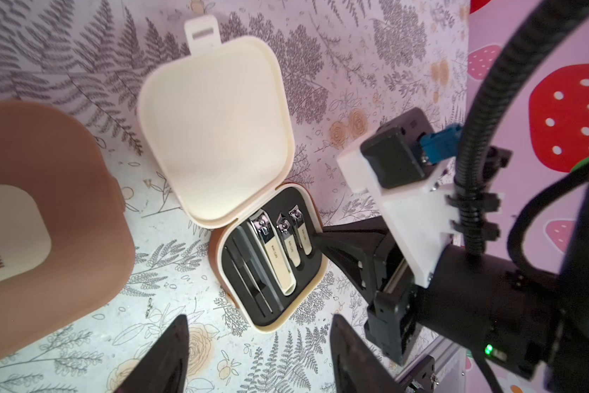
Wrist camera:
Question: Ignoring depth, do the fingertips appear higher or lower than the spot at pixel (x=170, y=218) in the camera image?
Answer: Lower.

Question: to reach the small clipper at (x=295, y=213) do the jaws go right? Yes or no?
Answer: Yes.

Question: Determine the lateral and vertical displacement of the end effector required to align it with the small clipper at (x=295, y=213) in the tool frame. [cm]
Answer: Right by 3.0 centimetres; down by 3.0 centimetres.

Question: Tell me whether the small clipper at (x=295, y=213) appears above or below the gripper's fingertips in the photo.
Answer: Above.

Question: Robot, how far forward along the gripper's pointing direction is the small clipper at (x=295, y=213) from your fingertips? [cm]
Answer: 12.2 centimetres.

